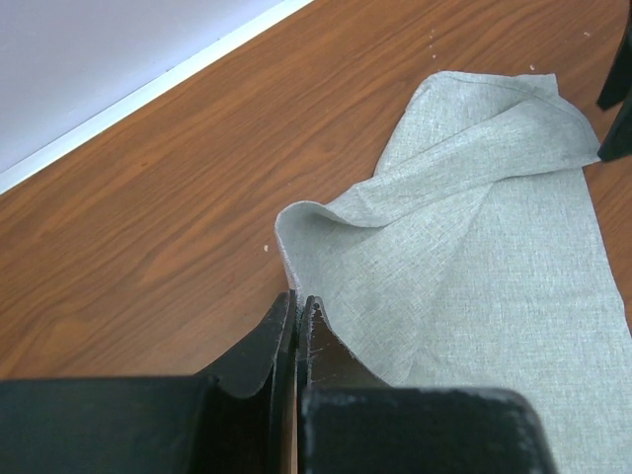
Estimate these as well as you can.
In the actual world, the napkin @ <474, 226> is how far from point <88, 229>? About 38cm.
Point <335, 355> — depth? About 9cm.
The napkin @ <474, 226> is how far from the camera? About 38cm.
